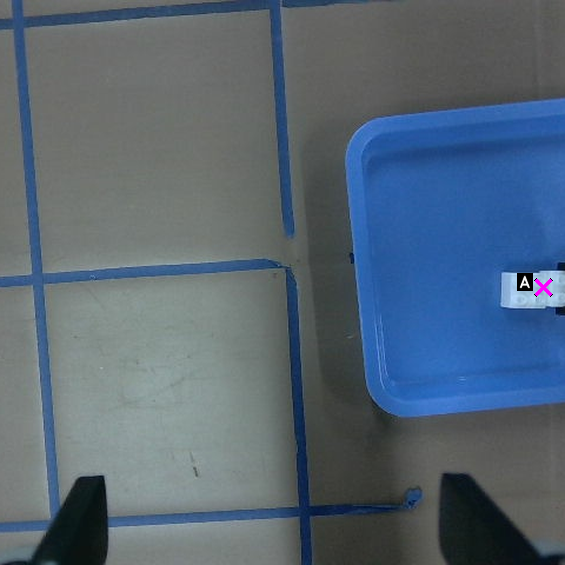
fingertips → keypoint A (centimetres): 42
